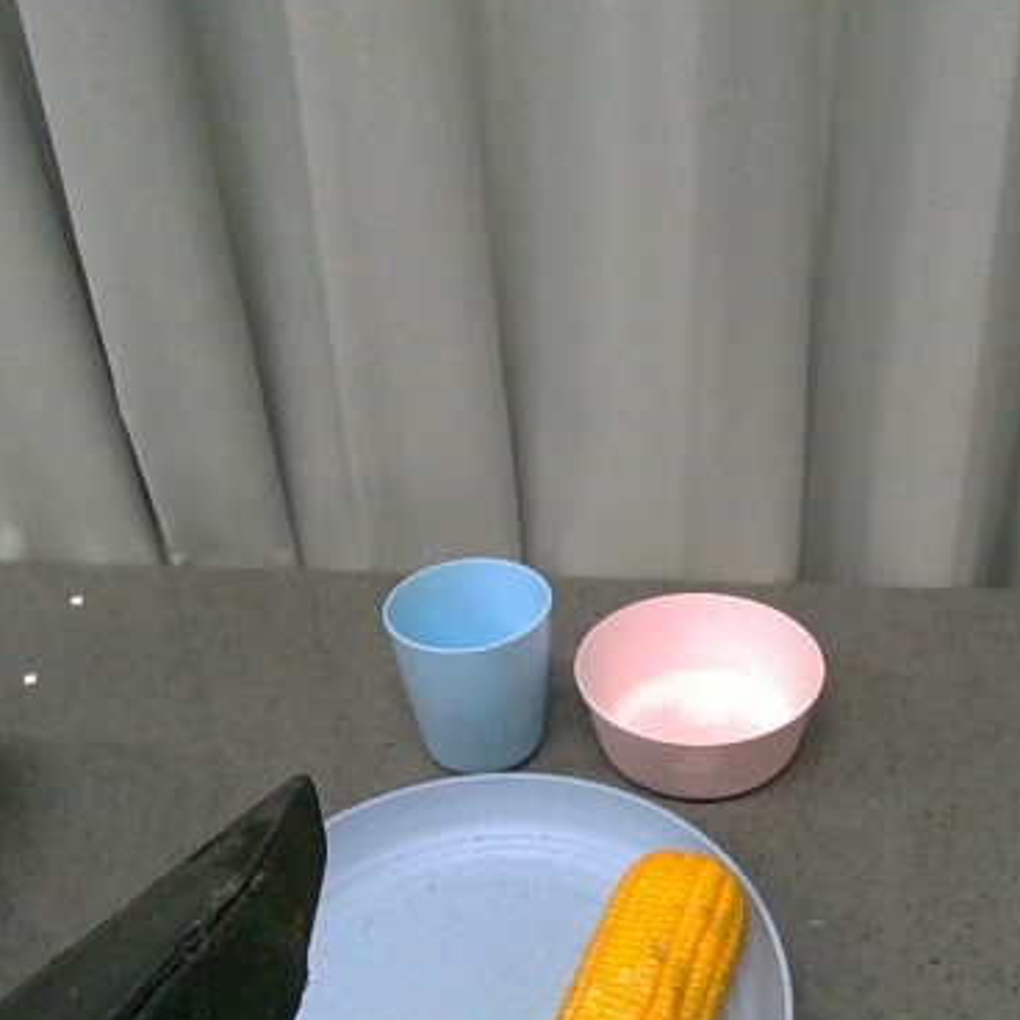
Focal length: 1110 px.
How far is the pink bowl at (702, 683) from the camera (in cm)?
54.1
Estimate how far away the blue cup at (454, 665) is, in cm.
50.6
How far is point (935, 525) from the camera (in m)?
0.67
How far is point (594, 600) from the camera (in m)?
0.67
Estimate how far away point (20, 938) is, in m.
0.45
